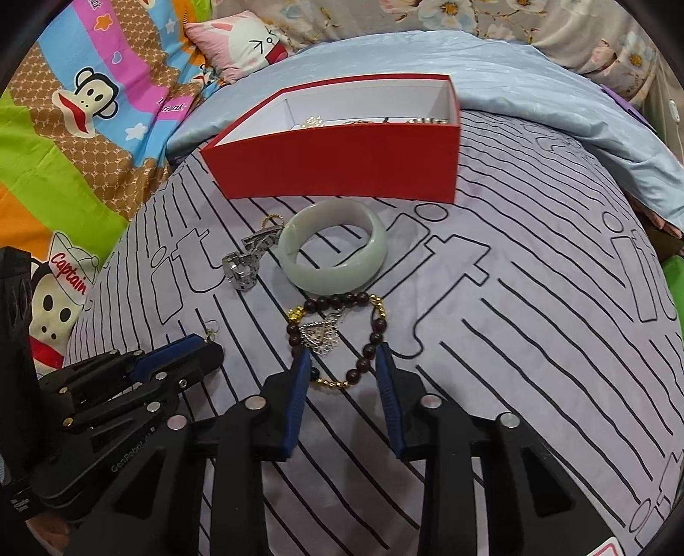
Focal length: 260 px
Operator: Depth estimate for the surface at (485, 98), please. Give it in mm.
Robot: ~253 mm
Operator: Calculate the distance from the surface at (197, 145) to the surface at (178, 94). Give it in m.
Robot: ~0.314 m
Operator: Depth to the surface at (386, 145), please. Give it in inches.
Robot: ~6.3 in
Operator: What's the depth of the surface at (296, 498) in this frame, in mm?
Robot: ~103 mm
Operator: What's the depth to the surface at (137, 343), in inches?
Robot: ~7.0 in
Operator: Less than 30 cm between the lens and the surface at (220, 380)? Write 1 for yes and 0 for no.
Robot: 1
